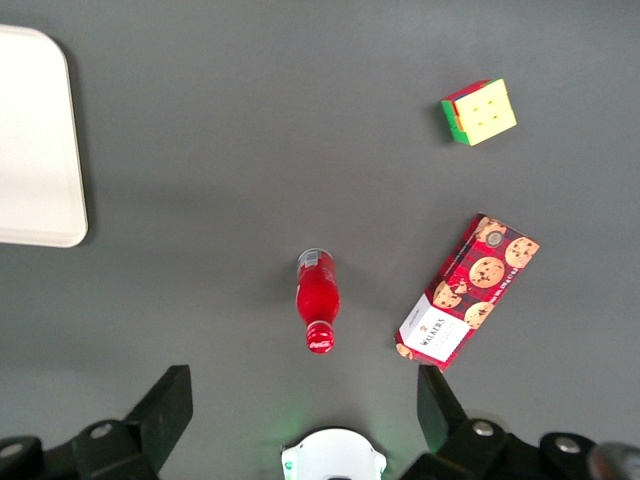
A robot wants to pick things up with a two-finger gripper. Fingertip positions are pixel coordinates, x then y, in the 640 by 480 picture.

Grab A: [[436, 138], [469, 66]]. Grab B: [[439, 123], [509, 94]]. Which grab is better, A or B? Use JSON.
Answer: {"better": "B", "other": "slips"}

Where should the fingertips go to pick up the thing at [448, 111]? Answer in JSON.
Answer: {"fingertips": [[461, 78], [488, 142]]}

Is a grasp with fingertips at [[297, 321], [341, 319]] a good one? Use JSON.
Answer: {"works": true}

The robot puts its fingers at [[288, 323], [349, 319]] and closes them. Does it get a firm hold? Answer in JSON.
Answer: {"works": true}

